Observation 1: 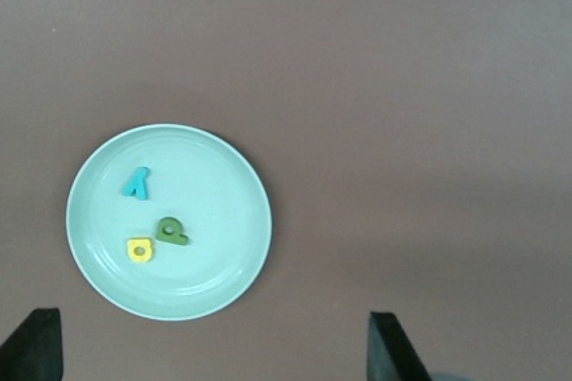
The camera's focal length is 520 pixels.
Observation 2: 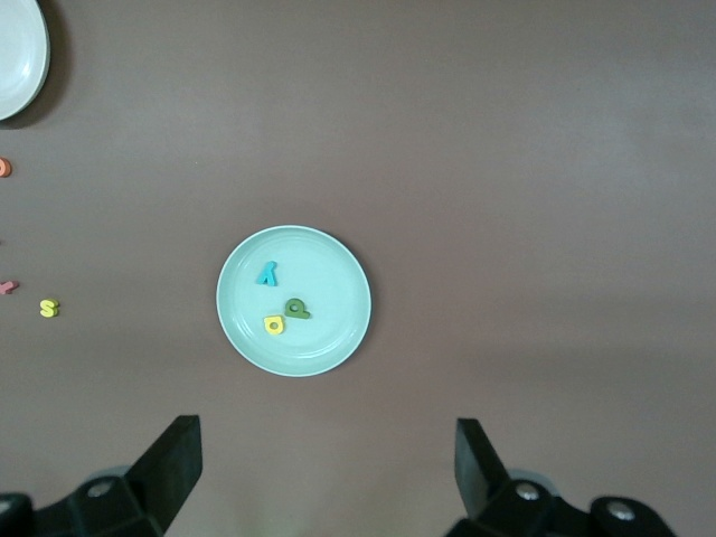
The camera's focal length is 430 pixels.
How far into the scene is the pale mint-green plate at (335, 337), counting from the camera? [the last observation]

It's 57.4 centimetres away.

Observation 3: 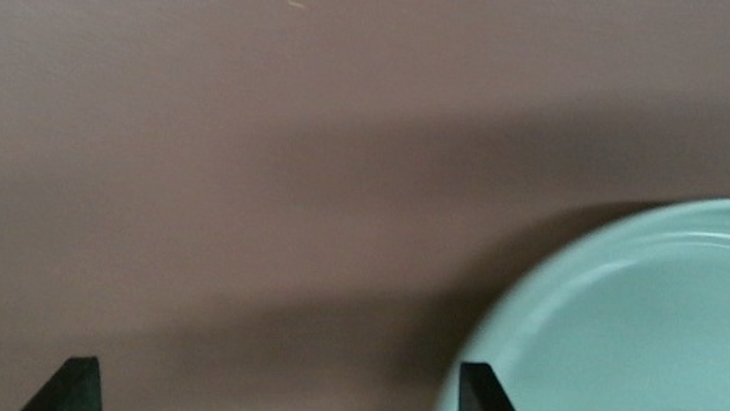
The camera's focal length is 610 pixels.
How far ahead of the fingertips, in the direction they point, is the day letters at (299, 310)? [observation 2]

About 40.3 centimetres.

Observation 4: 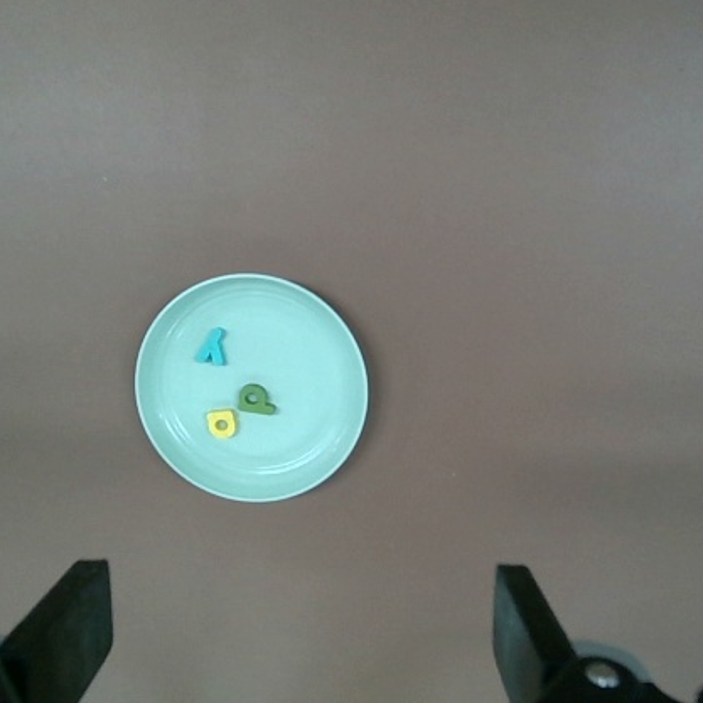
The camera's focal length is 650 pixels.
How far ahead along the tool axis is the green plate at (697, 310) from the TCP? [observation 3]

6.0 centimetres more.

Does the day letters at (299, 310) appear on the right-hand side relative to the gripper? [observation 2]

Nope.

